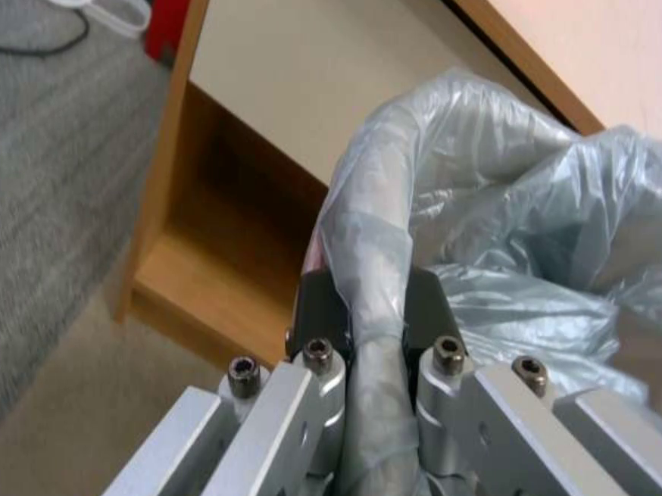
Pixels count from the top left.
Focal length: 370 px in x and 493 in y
Operator: Need depth of point (295, 182) from the camera. [inches]
Robot: The depth is 27.0 in.
Operator: In terms of distance from the camera, by what margin does point (217, 156) exceed point (433, 173) in inches?
Robot: 19.0 in more distance.
Operator: Is point (59, 230) or point (395, 157) the nearer one?
Robot: The closer one is point (395, 157).
